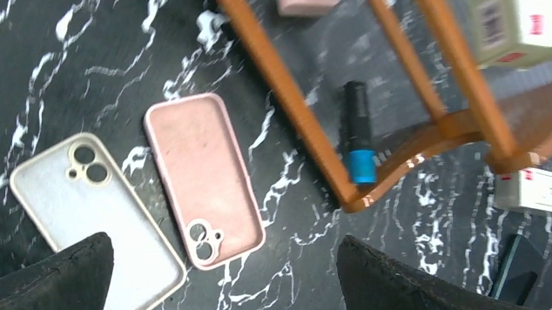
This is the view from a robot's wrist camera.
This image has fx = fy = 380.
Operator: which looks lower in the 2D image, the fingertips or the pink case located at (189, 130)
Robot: the fingertips
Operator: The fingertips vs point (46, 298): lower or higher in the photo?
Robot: higher
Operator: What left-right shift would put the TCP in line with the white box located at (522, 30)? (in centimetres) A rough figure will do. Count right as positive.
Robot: 19
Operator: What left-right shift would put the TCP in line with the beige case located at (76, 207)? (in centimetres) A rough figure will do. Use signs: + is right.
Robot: -12
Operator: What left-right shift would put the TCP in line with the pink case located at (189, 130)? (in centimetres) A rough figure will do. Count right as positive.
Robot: -3
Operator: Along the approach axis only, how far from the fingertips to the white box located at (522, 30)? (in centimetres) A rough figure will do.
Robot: 15
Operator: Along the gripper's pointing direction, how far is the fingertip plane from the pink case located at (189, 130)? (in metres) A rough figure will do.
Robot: 0.18
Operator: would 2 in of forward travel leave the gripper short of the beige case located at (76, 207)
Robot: yep
